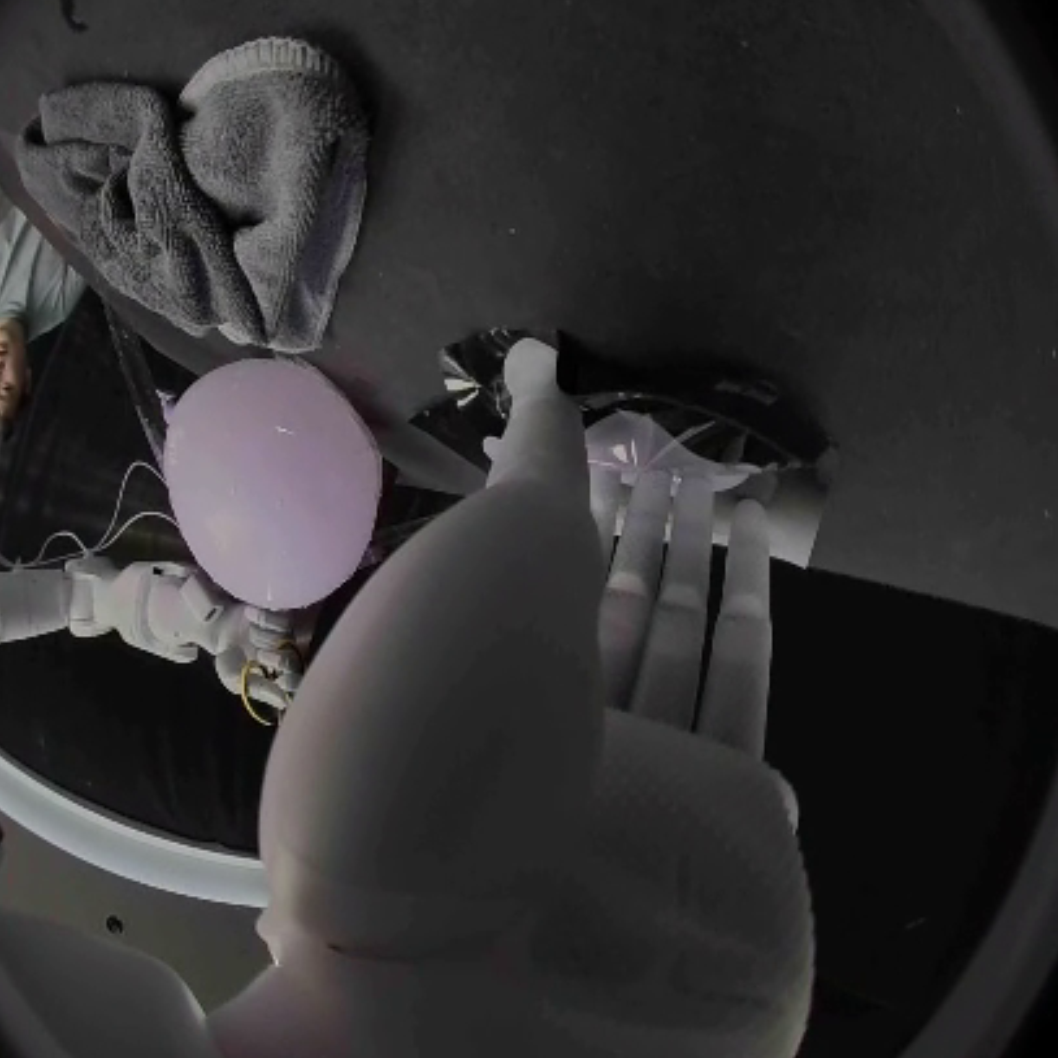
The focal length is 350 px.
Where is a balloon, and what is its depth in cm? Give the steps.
Location: (271, 474)
Edges: (219, 369), (330, 592)
Apparent size = √((330 - 219)² + (592 - 369)²) = 249 px
Actual size ≈ 16.2 cm
Distance from the camera = focal length · actual size / apparent size = 350 · 16.2 / 249 = 22.8 cm
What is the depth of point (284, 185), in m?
0.067
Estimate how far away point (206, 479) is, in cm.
20.3
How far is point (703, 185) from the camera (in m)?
0.055
